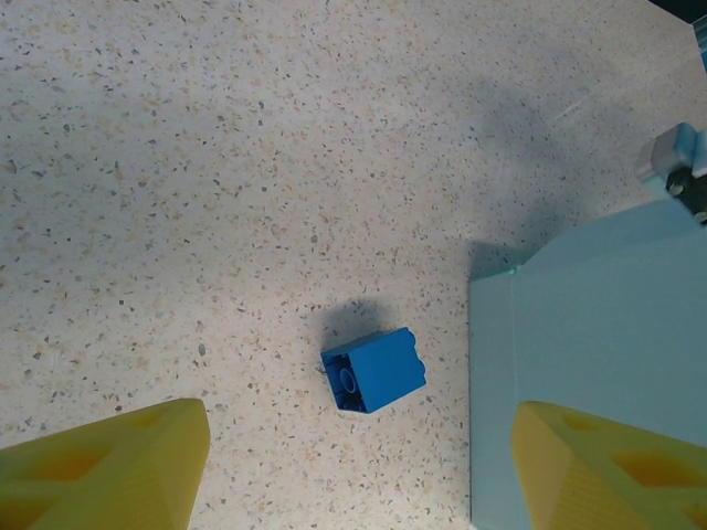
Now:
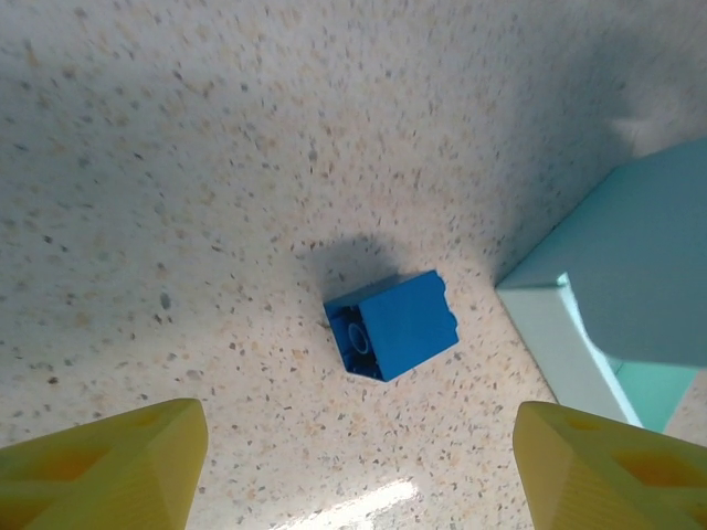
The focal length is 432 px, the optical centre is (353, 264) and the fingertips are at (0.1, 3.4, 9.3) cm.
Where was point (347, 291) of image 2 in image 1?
[339, 343]
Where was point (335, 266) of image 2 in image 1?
[330, 324]
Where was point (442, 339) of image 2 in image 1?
[413, 381]
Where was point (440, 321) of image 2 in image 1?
[411, 367]
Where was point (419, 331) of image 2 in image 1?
[394, 375]
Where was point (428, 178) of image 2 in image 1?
[403, 255]
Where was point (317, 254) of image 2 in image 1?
[316, 315]
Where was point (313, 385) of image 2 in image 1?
[311, 419]
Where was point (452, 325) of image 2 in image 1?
[421, 370]
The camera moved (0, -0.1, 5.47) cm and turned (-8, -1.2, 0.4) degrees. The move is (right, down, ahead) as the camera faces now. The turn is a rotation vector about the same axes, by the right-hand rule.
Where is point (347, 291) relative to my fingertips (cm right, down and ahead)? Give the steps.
Same point in image 1: (339, 343)
Lens distortion: small
With the camera's turn undone = (339, 343) rotated by (8, 1.2, -0.4) degrees = (349, 282)
Parallax in y = 282 - 291 = -9 px, too small to triangulate
Depth by eye: about 18.8 cm
Right of the camera = (x - centre x) * depth / focal length = (347 - 353) * 18.8 / 432 = -0.3 cm
Down from the camera = (y - centre y) * depth / focal length = (291 - 264) * 18.8 / 432 = 1.2 cm
Offset = (right, down, depth) - fingertips = (-0.3, 1.2, 18.8) - (0.1, 3.4, 9.3) = (-0.4, -2.2, 9.5) cm
Is that point where the fingertips would close? no
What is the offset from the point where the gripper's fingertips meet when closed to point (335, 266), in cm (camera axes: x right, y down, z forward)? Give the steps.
Same point in image 1: (330, 324)
Lens distortion: small
With the camera's turn undone = (330, 324) rotated by (8, 1.2, -0.4) degrees = (339, 263)
Parallax in x = 339 - 335 = 4 px, too small to triangulate
Depth by eye: about 18.7 cm
Right of the camera = (x - centre x) * depth / focal length = (335 - 353) * 18.7 / 432 = -0.8 cm
Down from the camera = (y - centre y) * depth / focal length = (266 - 264) * 18.7 / 432 = 0.1 cm
Offset = (right, down, depth) - fingertips = (-0.8, 0.1, 18.7) - (0.1, 3.4, 9.3) = (-0.9, -3.3, 9.4) cm
Is that point where the fingertips would close? no
